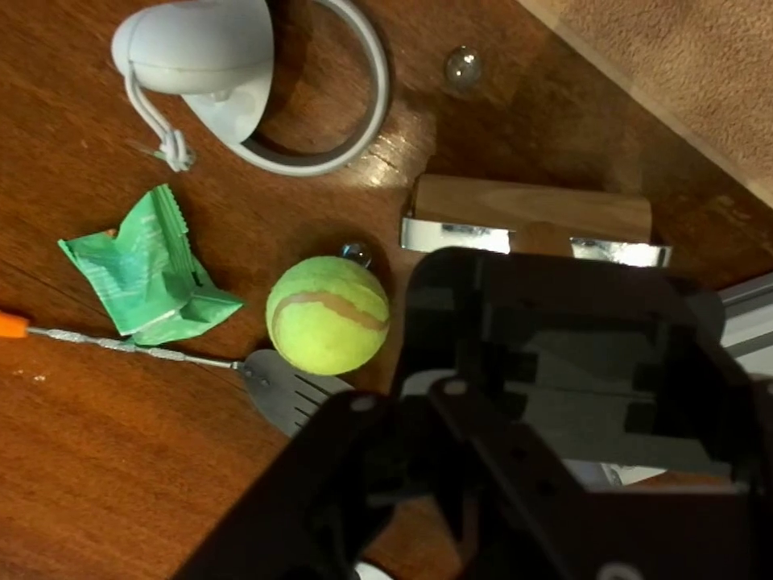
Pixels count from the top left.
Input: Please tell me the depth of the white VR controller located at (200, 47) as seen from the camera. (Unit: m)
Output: Looks like 0.202 m.
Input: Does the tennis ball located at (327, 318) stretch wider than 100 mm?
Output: no
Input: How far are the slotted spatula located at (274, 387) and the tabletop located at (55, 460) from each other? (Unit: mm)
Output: It's about 153 mm.
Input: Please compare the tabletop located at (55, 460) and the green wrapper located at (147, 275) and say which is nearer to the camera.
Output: The green wrapper, by the look of it.
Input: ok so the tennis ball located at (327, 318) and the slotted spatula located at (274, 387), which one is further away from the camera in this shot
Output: The slotted spatula is further away.
